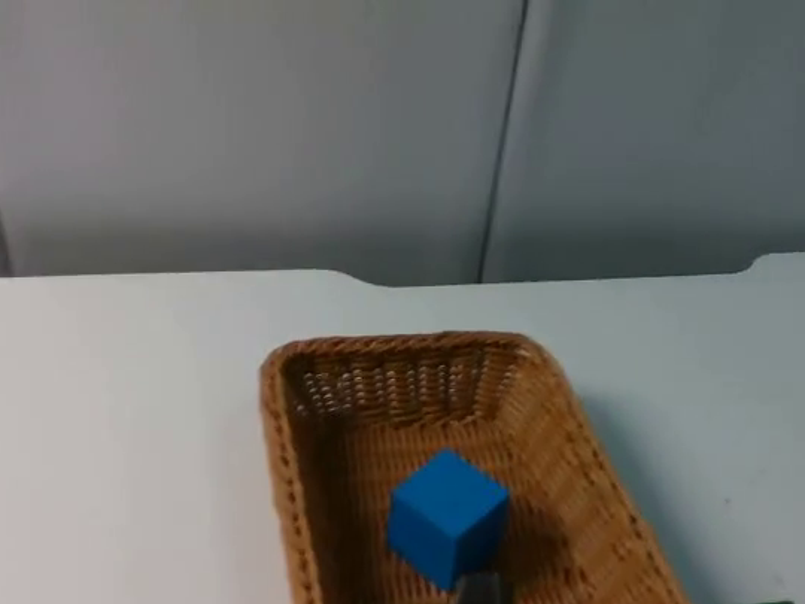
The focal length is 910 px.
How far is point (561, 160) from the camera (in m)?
0.814
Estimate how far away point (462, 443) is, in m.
0.632
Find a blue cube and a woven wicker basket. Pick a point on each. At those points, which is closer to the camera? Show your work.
Blue cube: at (447, 513), depth ≈ 51.0 cm
Woven wicker basket: at (358, 409), depth ≈ 63.0 cm
Compare the depths: 51.0 < 63.0
Closer to the camera: blue cube
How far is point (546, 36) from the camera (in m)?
0.732
